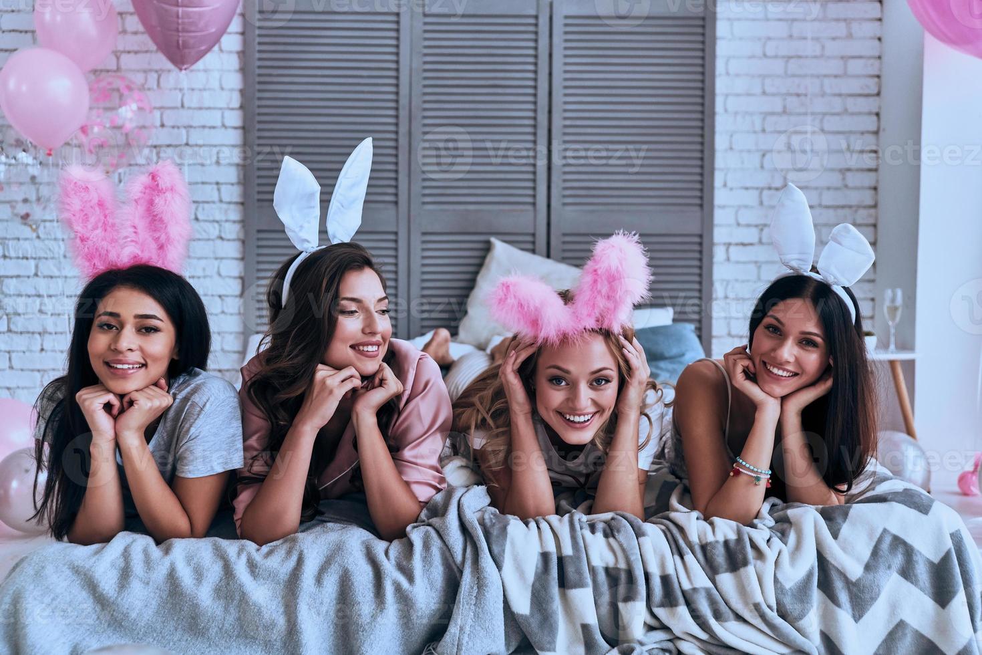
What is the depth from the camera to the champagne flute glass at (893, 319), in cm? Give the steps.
Edge pixels: (893, 288), (893, 352)
Actual span parallel to the image plane ≈ 25.0 cm
Span in pixels = 352 - 288 = 64 px
Focal length ≈ 800 px
Distance from the camera = focal length · actual span / span in pixels = 800 · 25.0 / 64 = 312.5 cm
